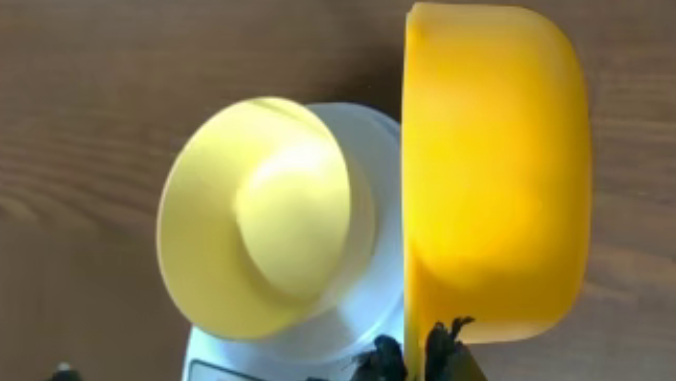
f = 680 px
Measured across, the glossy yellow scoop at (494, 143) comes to 1.2 in.
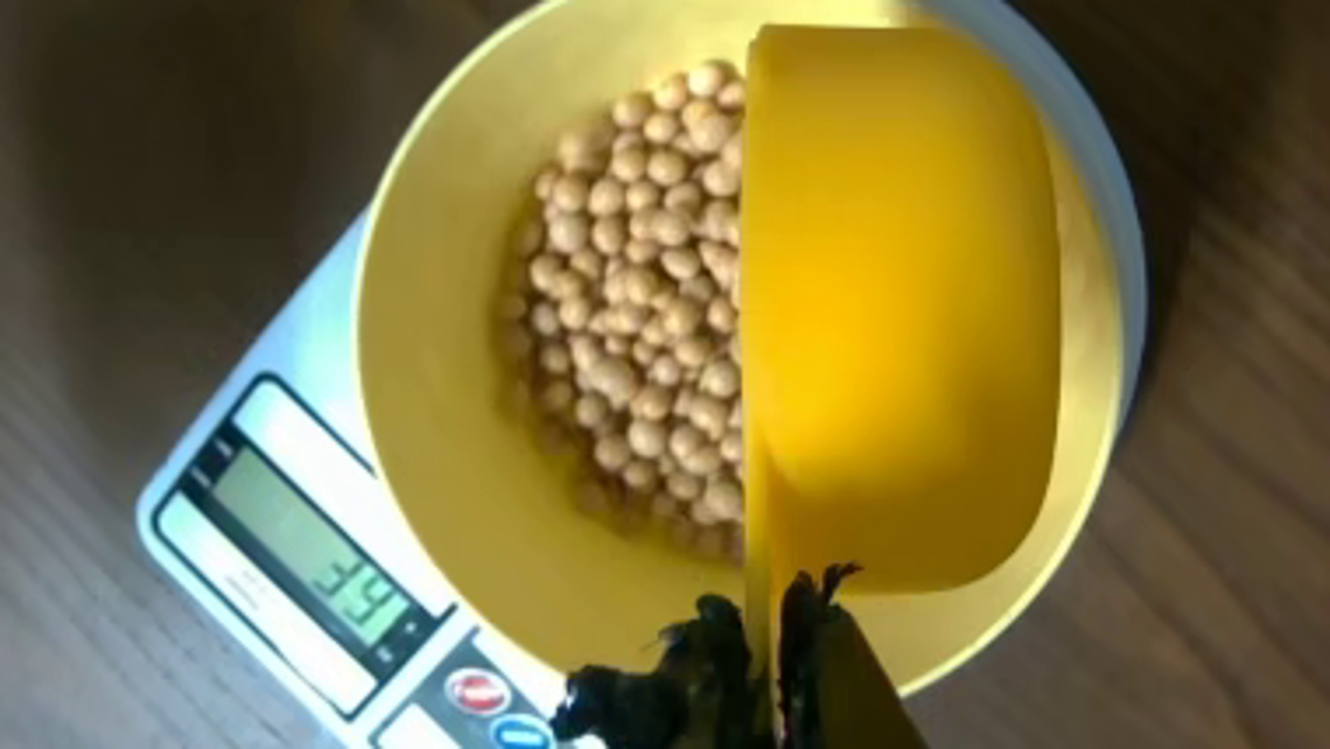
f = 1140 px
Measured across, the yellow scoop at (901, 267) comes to 1.3 in.
